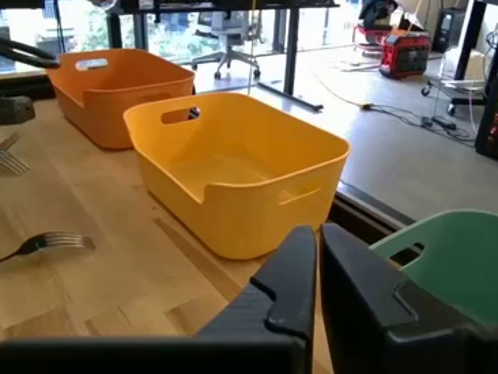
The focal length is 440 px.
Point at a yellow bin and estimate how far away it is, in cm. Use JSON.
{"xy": [241, 166], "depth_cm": 49.7}
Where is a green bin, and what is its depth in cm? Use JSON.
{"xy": [494, 268], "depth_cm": 29.9}
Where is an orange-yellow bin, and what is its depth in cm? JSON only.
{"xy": [108, 79], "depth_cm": 67.6}
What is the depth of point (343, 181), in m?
2.413
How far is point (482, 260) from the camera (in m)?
0.303
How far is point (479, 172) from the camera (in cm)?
263.0
